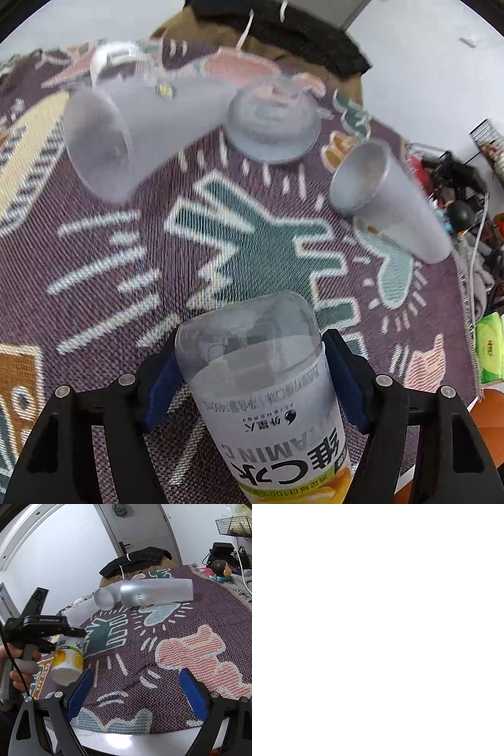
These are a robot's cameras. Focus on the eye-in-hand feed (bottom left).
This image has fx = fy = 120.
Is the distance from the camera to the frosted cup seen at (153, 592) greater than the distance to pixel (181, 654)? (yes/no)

Yes

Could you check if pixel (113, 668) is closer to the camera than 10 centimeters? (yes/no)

No

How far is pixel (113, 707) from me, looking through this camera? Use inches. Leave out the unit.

5.6

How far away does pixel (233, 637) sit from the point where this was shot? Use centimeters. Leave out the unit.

13.6

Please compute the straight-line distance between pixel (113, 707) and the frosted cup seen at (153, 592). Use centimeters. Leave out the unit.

26.3

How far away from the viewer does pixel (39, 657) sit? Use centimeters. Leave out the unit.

16.8

